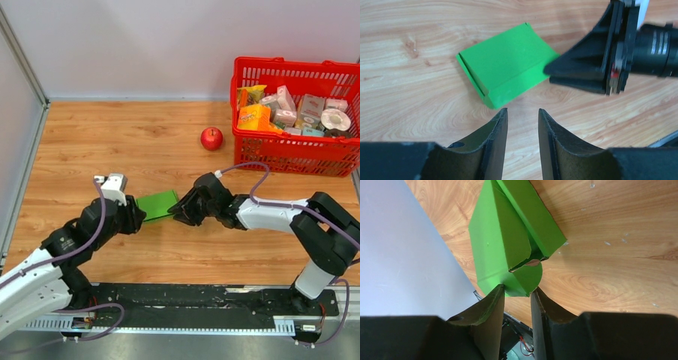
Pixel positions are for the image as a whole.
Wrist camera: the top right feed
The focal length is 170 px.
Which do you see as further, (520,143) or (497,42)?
(520,143)

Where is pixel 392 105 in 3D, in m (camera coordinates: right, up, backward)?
(-0.170, -0.022, -0.232)

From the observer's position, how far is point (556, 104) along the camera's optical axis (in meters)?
0.305

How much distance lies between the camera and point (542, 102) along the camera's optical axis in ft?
0.974

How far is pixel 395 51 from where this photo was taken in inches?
9.51

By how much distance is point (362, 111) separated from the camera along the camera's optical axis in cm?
22.2

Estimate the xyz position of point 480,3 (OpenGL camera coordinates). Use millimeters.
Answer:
(-65, 145, -288)

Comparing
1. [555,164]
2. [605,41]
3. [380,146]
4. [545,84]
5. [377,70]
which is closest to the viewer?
[380,146]

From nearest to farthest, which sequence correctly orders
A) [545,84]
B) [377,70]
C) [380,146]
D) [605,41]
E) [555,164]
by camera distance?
[380,146], [555,164], [605,41], [377,70], [545,84]

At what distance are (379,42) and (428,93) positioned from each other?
0.094 m

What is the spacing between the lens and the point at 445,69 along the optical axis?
25.8cm

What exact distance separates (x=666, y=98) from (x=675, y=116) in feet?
0.166

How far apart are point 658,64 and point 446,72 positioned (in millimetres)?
274

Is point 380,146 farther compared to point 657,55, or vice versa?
point 657,55

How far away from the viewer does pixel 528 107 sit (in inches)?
11.35

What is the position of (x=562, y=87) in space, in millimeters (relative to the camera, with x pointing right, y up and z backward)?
(80, 5, -313)

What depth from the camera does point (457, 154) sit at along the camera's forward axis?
41 millimetres

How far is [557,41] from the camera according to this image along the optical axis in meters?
0.323

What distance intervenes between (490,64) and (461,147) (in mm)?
177

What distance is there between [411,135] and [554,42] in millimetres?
276

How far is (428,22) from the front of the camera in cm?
26.0

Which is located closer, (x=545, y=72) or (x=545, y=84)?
(x=545, y=72)

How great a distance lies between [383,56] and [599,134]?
377mm
